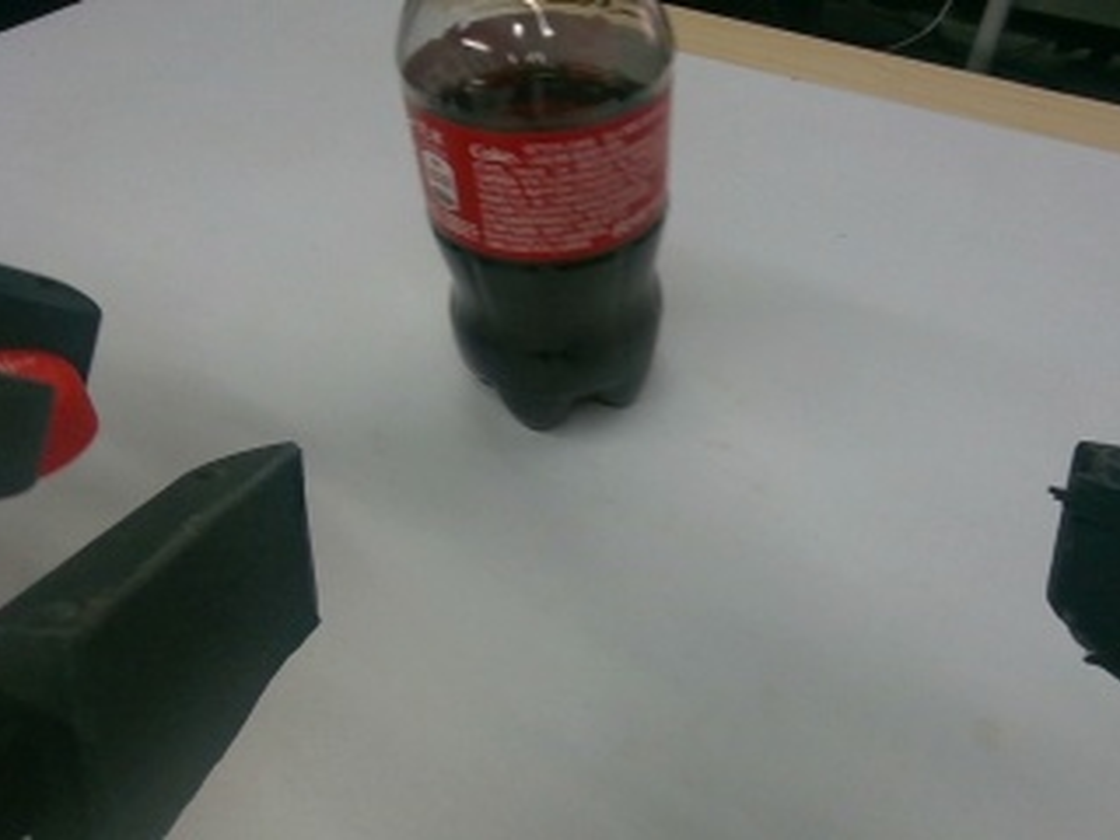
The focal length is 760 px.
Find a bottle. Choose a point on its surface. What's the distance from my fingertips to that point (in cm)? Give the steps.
Where the fingertips would meet: at (667, 463), depth ≈ 11.2 cm
Bottle: at (533, 75), depth ≈ 15.3 cm
Forward = object depth - fingertip depth = 15.3 - 11.2 = 4.1 cm
Right of the fingertips ≈ -2.4 cm
Down from the fingertips ≈ -7.6 cm
Distance = sqrt(forward^2 + right^2 + down^2) = sqrt(4.1^2 + (-2.4)^2 + (-7.6)^2) = 9.0 cm
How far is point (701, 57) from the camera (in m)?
0.409
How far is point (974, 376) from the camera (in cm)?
24.3
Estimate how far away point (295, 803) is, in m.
0.163
